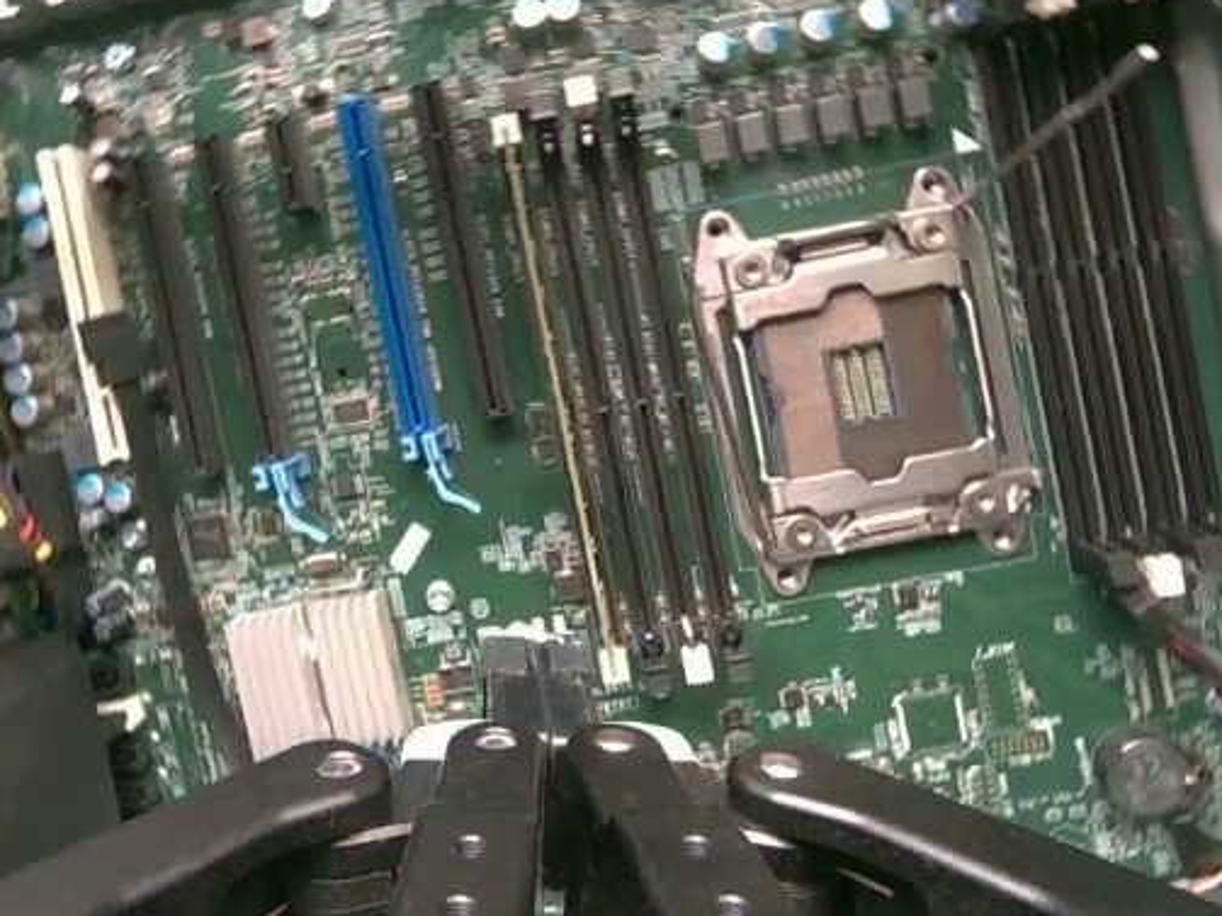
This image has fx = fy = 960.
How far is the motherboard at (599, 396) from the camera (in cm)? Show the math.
Actual size ≈ 30.4 cm
Endpoints: (73, 482), (1207, 297)
Size in pixels = √((1207 - 73)² + (482 - 297)²) = 1149 px
Depth = focal length · actual size / size in pixels = 960 · 30.4 / 1149 = 25.4 cm
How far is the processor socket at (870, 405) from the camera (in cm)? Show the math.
Actual size ≈ 8.3 cm
Endpoints: (834, 227), (899, 543)
Size in pixels = √((899 - 834)² + (543 - 227)²) = 323 px
Depth = focal length · actual size / size in pixels = 960 · 8.3 / 323 = 24.7 cm
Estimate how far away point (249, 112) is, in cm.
26.4
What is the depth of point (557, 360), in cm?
25.5
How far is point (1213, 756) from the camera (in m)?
0.246
